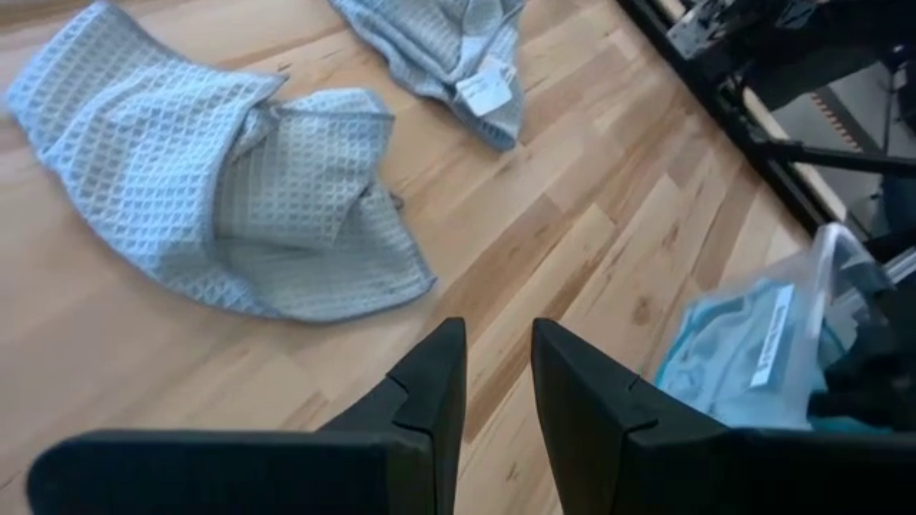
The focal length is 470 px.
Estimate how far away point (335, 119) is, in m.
0.311
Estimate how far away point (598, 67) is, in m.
0.585
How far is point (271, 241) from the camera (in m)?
0.286
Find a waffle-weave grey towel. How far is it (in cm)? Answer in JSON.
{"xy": [221, 178], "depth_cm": 25.6}
